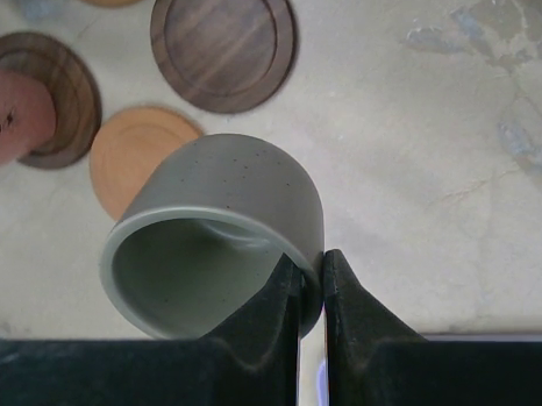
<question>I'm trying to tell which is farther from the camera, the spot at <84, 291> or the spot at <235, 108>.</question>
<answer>the spot at <84, 291></answer>
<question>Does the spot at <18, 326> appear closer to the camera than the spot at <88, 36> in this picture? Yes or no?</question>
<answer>no</answer>
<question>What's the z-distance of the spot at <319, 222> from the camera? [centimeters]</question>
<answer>14.5cm</answer>
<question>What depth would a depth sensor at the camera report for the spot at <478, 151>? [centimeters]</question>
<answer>26.6cm</answer>
